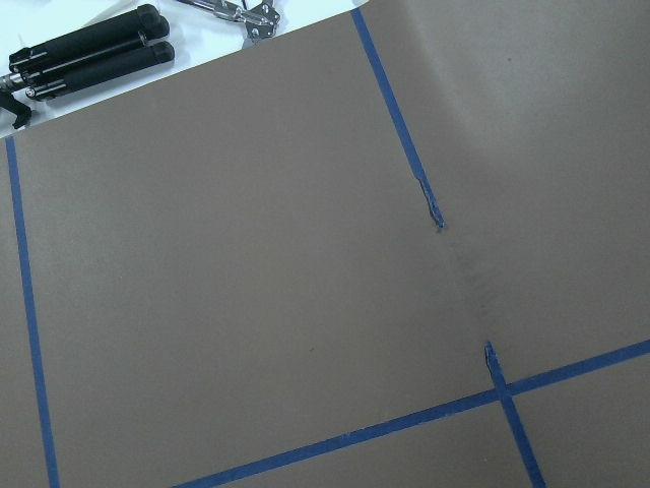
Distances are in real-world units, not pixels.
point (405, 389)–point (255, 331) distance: 144 millimeters
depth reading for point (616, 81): 441 millimeters
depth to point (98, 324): 460 millimeters
